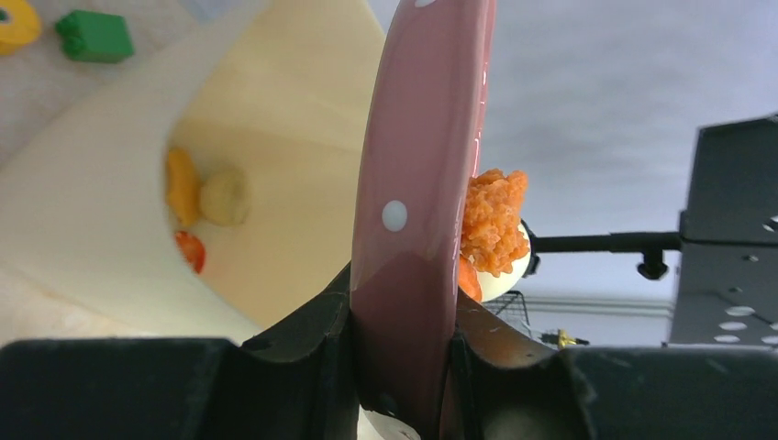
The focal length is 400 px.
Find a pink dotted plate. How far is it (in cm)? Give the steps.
Position in the image: (417, 137)
Edge pixels: (356, 204), (462, 220)
Span in pixels = √((462 − 356)² + (220 − 204)²) = 107 px
True span ≈ 2.4 cm
Depth = focal length × true span ÷ span in pixels = 400 × 2.4 ÷ 107 = 9.0 cm
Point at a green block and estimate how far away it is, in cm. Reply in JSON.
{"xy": [94, 35], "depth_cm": 32.5}
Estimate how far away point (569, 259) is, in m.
0.84
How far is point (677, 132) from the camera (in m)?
0.50
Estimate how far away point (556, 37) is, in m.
0.42
